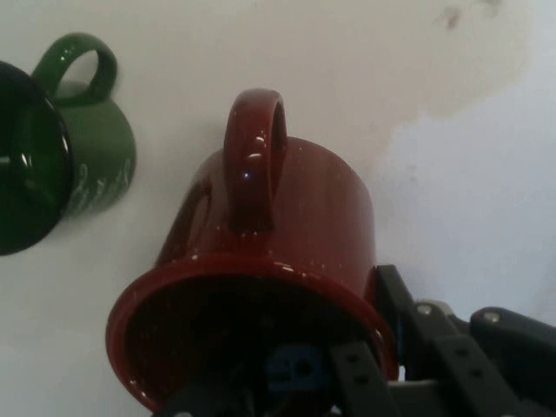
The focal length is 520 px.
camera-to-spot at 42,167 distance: 319 mm
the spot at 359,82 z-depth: 282 mm
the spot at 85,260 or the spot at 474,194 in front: The spot at 474,194
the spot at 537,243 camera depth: 278 mm
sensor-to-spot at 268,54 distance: 288 mm
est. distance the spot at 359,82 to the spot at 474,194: 85 mm
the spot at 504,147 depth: 273 mm
